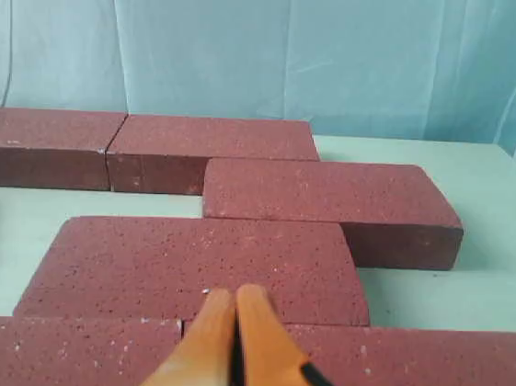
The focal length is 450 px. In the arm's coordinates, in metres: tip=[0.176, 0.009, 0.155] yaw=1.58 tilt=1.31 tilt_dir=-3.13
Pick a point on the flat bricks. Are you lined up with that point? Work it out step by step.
Flat bricks: pixel (197, 262)
Going straight down, the gripper lands: below the picture
Gap right in the picture ≈ -0.029 m
Gap up in the picture ≈ 0.177 m
Picture right, in the arm's axes = (cos(yaw), sin(yaw)) = (cos(1.58), sin(1.58)) = (-0.009, 1.000)
Picture up, in the arm's axes = (-sin(yaw), cos(yaw)) = (-1.000, -0.009)
Move = gap right × picture right + gap up × picture up = -0.029 × (-0.009, 1.000) + 0.177 × (-1.000, -0.009) = (-0.177, -0.031) m
New position = tip + move = (0.176, 0.009) + (-0.177, -0.031) = (-0.001, -0.022) m
Length of the move = √((-0.177)² + (-0.031)²) = 0.180 m
Lined up (within 0.02 m)? 0.180 ≥ 0.02, so no
